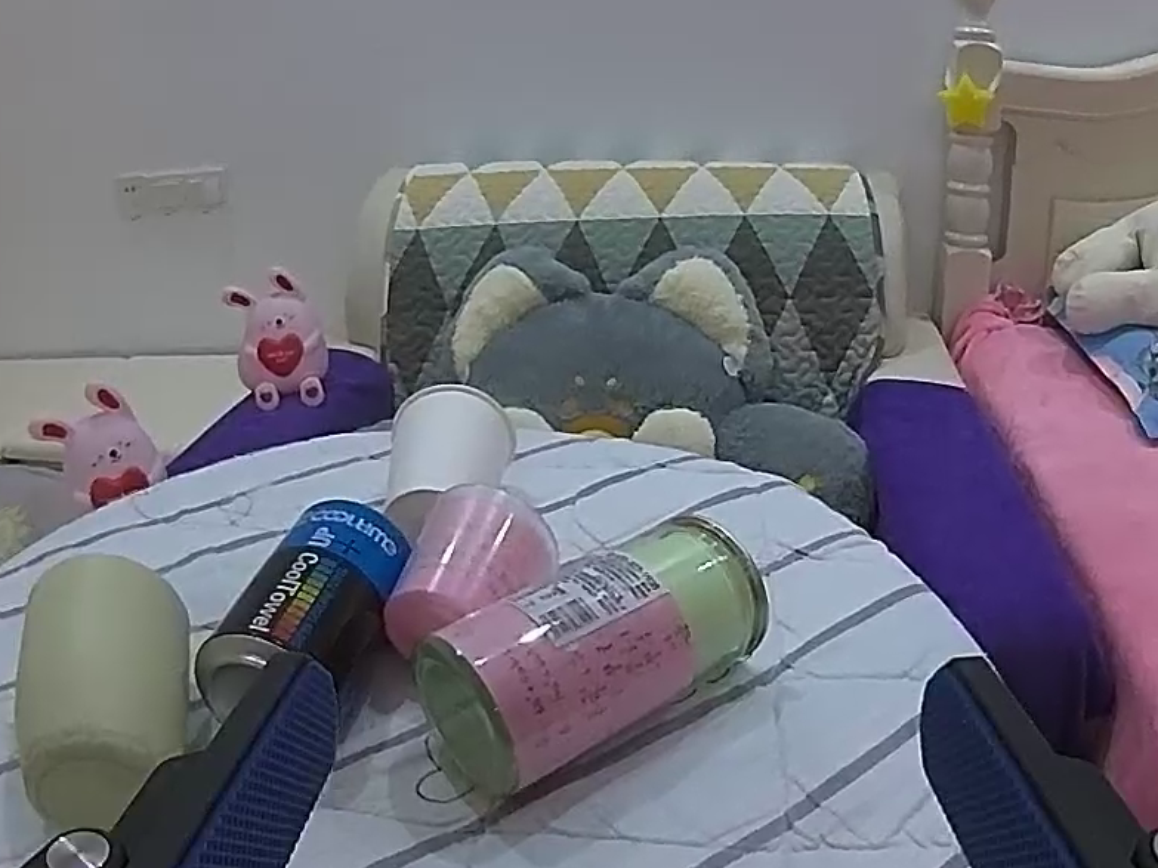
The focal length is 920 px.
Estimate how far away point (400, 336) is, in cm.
119.5
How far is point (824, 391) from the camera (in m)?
1.116
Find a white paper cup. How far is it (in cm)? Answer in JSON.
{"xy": [456, 436], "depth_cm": 48.3}
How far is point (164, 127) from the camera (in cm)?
134.2
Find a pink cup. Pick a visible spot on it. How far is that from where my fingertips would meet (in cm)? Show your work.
Where the fingertips would meet: at (631, 683), depth ≈ 12.9 cm
Pink cup: at (479, 550), depth ≈ 38.4 cm
Forward = object depth - fingertip depth = 38.4 - 12.9 = 25.5 cm
Right of the fingertips ≈ -6.2 cm
Down from the fingertips ≈ 1.4 cm
Straight-line distance = √(forward² + right² + down²) = √(25.5² + (-6.2)² + 1.4²) = 26.3 cm
